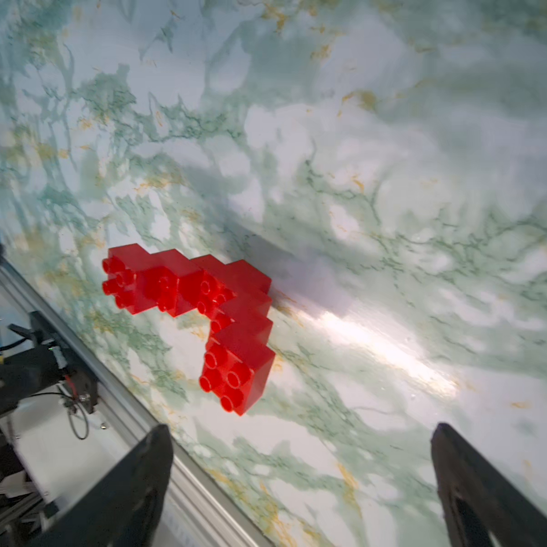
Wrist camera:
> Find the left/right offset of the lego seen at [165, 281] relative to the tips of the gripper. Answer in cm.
left 8.5 cm
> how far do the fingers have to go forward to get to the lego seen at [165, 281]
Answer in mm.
110 mm
